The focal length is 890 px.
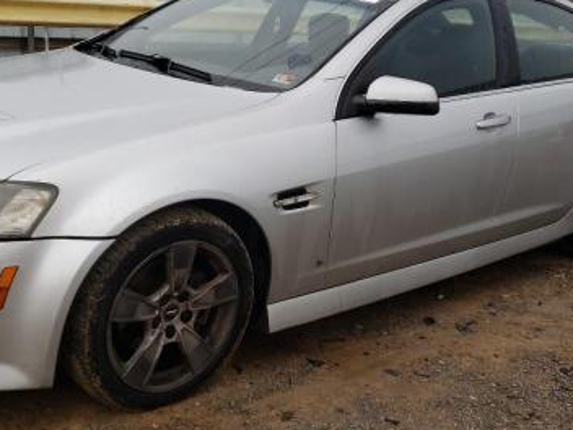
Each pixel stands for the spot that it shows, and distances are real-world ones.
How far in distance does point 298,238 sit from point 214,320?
0.44 m

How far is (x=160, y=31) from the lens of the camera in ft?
13.8

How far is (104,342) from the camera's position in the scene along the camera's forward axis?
285 centimetres

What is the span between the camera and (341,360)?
366cm

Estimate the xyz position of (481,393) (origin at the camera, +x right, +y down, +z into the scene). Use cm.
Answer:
(75, 68, 348)

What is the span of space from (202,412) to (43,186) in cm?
100

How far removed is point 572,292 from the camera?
186 inches

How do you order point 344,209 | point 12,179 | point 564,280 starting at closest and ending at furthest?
point 12,179
point 344,209
point 564,280

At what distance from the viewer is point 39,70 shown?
373 cm

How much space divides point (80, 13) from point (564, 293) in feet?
19.8

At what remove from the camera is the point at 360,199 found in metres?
3.49

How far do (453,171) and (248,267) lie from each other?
1.16 metres

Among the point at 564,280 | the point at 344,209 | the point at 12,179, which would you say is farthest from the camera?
the point at 564,280

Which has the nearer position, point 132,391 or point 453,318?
point 132,391

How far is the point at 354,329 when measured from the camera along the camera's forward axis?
3998 mm

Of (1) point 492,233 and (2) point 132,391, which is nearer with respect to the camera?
(2) point 132,391

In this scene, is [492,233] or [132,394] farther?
[492,233]

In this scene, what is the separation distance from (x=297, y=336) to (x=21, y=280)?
1515mm

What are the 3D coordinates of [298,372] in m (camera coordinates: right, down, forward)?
(0.05, 0.62, 3.52)

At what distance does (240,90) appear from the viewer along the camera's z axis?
3.42m

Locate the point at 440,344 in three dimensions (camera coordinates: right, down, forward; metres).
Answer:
(0.67, 0.56, 3.91)

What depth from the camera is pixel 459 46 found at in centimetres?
411

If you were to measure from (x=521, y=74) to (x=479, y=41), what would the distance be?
0.31m
